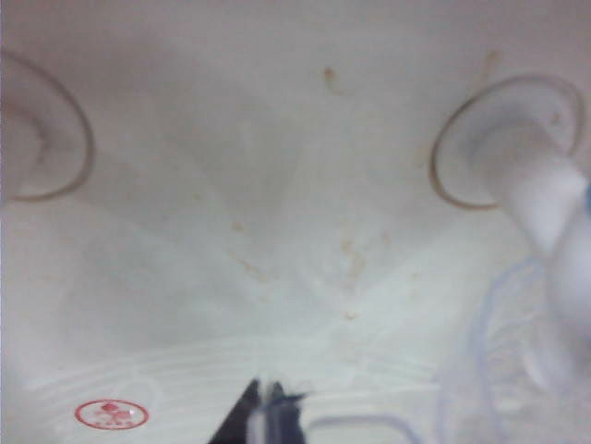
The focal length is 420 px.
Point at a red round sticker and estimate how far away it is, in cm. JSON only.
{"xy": [112, 413], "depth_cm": 14.8}
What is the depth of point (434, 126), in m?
0.09
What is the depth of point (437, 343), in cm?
14.8
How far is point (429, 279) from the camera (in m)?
0.13
